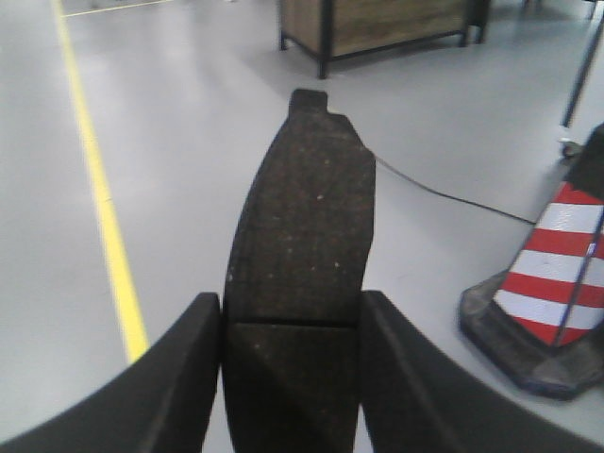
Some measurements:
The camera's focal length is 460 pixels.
**Question:** Compute the depth of the spot at 411,310 in camera coordinates. Report lengths in m. Round it.
**Answer:** 1.4

**Question:** Camera distance of the spot at 546,125 (m)? Round it.
**Answer:** 2.3

**Question:** Is the spot at 562,346 or is the spot at 123,310 the farther one from the camera?
**Answer:** spot at 123,310

